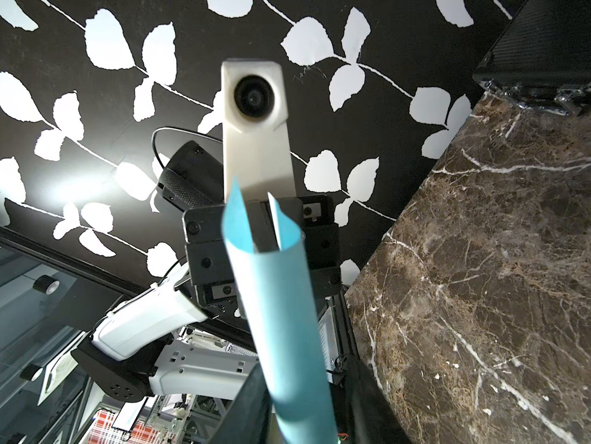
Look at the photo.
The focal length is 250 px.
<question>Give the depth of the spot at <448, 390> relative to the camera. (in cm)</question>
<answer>I'd say 29.1 centimetres.</answer>
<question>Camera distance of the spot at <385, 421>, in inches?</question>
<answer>2.4 inches or so.</answer>
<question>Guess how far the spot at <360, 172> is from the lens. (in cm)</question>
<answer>Somewhere near 59.7 centimetres.</answer>
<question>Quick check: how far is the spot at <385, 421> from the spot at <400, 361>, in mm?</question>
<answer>approx 382 millimetres</answer>
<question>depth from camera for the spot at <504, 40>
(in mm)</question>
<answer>Its depth is about 391 millimetres.</answer>
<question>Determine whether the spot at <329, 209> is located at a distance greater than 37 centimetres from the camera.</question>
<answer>no</answer>
